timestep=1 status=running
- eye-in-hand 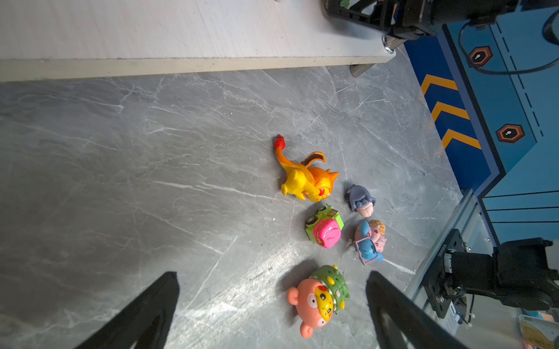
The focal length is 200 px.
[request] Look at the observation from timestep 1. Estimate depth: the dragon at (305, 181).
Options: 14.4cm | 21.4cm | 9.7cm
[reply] 21.4cm
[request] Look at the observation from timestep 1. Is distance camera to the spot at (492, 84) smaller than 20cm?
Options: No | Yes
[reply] No
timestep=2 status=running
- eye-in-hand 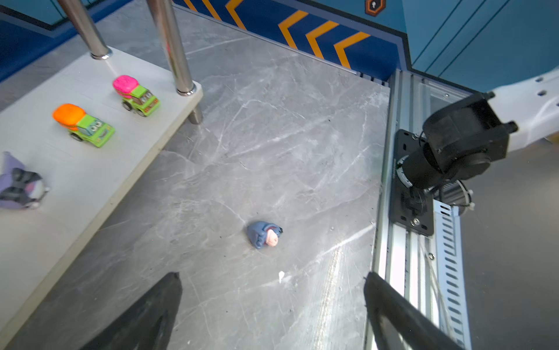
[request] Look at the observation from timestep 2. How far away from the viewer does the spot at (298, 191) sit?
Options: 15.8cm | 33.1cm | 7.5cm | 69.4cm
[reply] 33.1cm
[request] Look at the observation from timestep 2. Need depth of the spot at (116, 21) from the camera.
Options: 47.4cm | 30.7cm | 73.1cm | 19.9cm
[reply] 47.4cm
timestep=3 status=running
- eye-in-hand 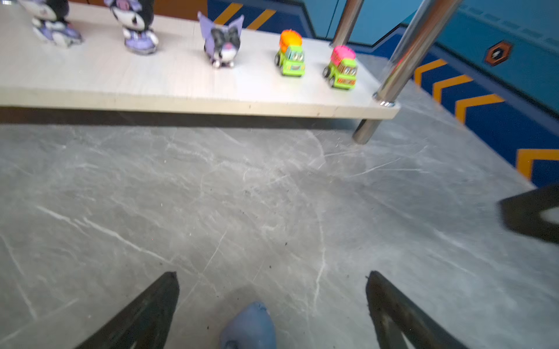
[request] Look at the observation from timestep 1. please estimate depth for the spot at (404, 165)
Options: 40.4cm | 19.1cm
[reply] 40.4cm
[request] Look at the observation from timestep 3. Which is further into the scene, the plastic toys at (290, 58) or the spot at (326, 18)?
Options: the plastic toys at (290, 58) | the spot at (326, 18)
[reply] the spot at (326, 18)
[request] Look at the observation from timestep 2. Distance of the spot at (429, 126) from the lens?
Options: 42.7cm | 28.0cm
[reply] 28.0cm
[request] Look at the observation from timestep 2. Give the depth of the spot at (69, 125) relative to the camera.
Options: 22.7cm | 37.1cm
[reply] 22.7cm
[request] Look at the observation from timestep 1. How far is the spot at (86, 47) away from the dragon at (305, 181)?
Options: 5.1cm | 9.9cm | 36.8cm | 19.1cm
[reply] 19.1cm
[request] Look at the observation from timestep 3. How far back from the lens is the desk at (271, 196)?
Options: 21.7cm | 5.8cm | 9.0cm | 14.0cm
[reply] 21.7cm
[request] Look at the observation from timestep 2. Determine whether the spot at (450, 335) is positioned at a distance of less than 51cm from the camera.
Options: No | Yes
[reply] Yes
